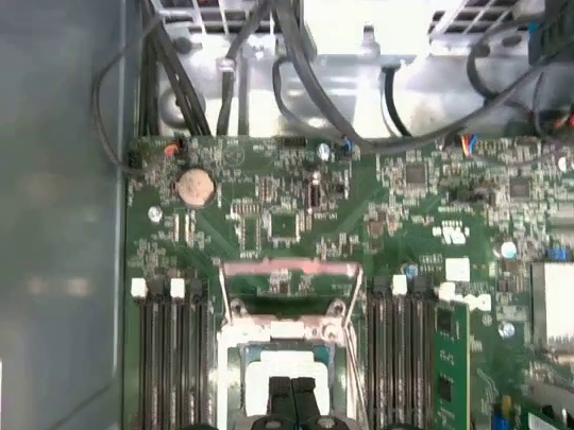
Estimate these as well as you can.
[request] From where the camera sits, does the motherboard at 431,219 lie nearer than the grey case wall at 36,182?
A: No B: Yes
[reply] A
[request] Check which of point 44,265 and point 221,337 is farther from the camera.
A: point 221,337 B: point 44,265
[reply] A
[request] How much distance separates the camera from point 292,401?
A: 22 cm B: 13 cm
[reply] B
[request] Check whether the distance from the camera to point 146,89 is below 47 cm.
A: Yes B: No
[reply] A
